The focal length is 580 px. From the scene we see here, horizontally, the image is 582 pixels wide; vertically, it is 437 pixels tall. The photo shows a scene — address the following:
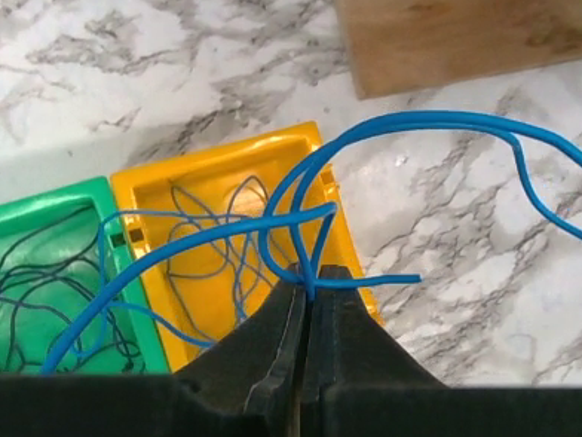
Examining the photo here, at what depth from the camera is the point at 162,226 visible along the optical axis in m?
0.378

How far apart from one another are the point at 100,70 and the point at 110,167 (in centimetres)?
6.4

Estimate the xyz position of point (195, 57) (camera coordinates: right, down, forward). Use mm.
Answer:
(-66, -112, 408)

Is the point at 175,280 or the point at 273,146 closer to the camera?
the point at 273,146

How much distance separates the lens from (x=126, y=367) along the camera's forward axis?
15.14 inches

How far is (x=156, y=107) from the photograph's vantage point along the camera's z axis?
400mm

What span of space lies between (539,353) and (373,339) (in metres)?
0.419

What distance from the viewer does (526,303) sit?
0.457 meters

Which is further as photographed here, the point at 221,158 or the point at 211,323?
the point at 211,323

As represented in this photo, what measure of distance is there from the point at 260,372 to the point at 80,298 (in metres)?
0.325

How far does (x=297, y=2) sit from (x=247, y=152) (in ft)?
0.516

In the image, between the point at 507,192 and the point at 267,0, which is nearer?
the point at 267,0

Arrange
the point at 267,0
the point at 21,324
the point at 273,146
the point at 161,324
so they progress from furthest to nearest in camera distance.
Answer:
the point at 267,0, the point at 21,324, the point at 273,146, the point at 161,324

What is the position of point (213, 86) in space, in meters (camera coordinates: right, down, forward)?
(-0.054, -0.092, 0.409)

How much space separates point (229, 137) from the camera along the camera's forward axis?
0.410 metres

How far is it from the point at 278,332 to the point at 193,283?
11.90 inches

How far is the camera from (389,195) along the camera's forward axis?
43.5 centimetres

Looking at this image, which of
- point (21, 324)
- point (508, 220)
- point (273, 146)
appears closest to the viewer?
point (273, 146)

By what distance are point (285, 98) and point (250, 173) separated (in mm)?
63

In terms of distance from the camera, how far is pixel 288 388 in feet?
0.260

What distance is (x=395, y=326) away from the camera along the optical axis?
1.413 ft

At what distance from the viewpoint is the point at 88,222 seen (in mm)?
381

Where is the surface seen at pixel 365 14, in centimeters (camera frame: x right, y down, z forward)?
(5.6, -15.1, 42.4)
